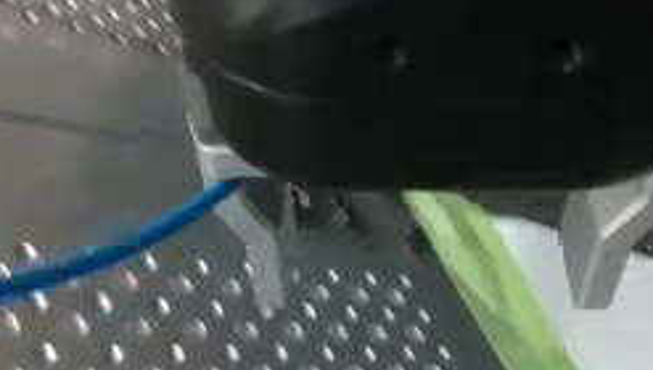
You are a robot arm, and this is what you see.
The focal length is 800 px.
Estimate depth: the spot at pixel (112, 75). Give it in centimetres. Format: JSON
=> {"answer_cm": 36.4}
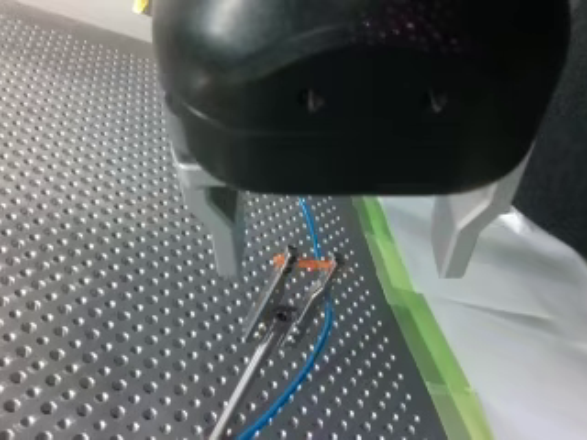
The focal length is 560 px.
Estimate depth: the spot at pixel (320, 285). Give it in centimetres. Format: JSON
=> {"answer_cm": 27.6}
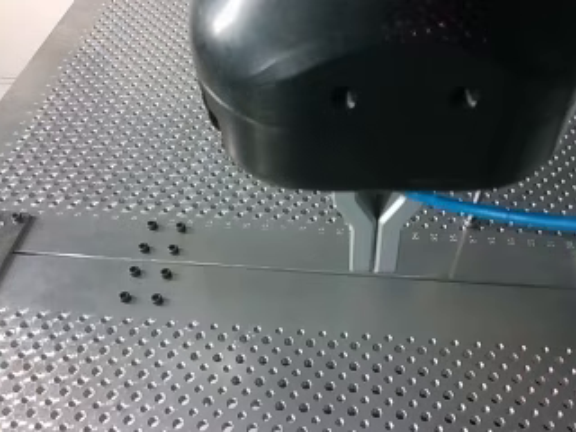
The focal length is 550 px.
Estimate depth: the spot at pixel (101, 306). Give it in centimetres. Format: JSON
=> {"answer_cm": 52.5}
